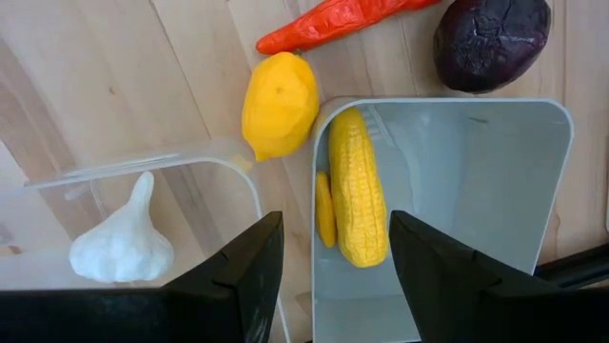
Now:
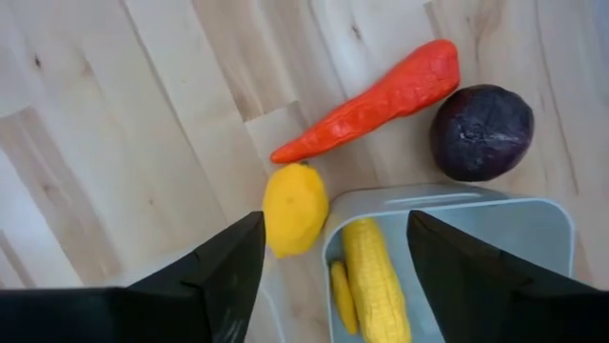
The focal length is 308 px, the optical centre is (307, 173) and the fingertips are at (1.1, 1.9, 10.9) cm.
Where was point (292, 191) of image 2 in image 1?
[282, 80]
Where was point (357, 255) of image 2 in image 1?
[343, 162]
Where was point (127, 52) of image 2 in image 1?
out of view
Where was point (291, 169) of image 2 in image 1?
[281, 56]
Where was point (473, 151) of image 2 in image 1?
[483, 50]
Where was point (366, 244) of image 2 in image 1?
[355, 150]
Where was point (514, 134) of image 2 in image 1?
[530, 33]
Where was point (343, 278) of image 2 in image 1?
[325, 188]
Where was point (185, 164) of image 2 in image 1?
[153, 45]
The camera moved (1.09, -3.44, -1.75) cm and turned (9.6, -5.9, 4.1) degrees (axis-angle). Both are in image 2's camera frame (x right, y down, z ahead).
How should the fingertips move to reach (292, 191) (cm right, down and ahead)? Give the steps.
Same point in image 1: (282, 80)
Lens distortion: small
With the camera's turn undone = (282, 80) rotated by (-9.6, 5.9, -4.1) degrees = (310, 135)
Parallax in y = 135 - 191 = -56 px
Pixels from centre = 135 - 173 = -38 px
Depth = (focal length * move down - pixels from centre * move ahead) / parallax = (308 * (-3.44) - (-38) * (-1.75)) / (-56) = (-1059.52 - 66.5) / (-56) = -1126.02 / (-56) = 20.1 cm
Right of the camera = (x - centre x) * depth / focal length = (292 - 307) * 20.1 / 308 = -1.0 cm
Down from the camera = (y - centre y) * depth / focal length = (191 - 173) * 20.1 / 308 = 1.2 cm
Offset = (right, down, depth) - fingertips = (-1.0, 1.2, 20.1) - (1.1, 1.9, 10.9) = (-2.1, -0.7, 9.2) cm
Between the fingers? no
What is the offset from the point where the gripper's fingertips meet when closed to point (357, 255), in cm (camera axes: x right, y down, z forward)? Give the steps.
Same point in image 1: (343, 162)
Lens distortion: small
With the camera's turn undone = (343, 162) rotated by (-9.6, 5.9, -4.1) degrees = (377, 210)
Parallax in y = 210 - 255 = -45 px
Pixels from centre = 210 - 173 = 37 px
Depth = (focal length * move down - pixels from centre * move ahead) / parallax = (308 * (-3.44) - 37 * (-1.75)) / (-45) = (-1059.52 - (-64.75)) / (-45) = -994.77 / (-45) = 22.1 cm
Right of the camera = (x - centre x) * depth / focal length = (357 - 307) * 22.1 / 308 = 3.6 cm
Down from the camera = (y - centre y) * depth / focal length = (255 - 173) * 22.1 / 308 = 5.9 cm
Offset = (right, down, depth) - fingertips = (3.6, 5.9, 22.1) - (1.1, 1.9, 10.9) = (2.5, 4.0, 11.2) cm
Between the fingers? no
